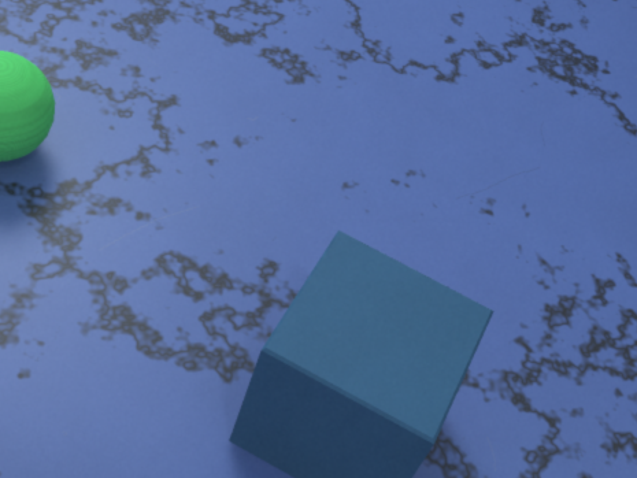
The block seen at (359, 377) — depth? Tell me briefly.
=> Approximately 19.5 cm.
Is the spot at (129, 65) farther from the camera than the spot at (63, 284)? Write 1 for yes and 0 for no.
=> 1
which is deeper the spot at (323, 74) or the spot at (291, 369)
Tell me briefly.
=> It's the spot at (323, 74).
